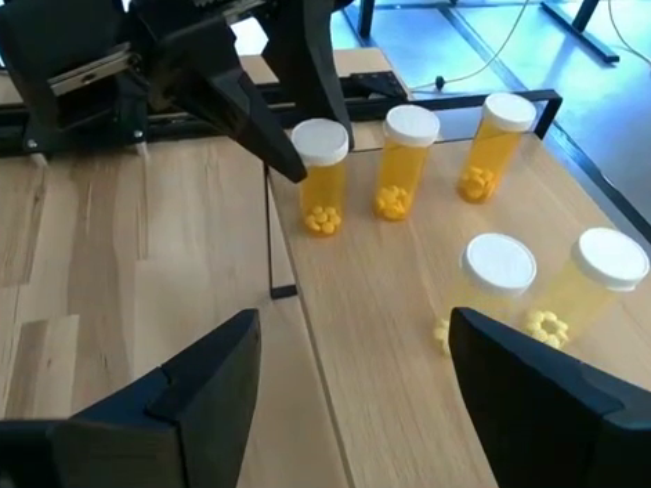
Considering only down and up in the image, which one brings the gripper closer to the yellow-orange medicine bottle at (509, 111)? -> Up.
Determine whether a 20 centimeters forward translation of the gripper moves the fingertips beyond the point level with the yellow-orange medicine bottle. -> Yes.
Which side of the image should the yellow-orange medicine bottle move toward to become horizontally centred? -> Left.
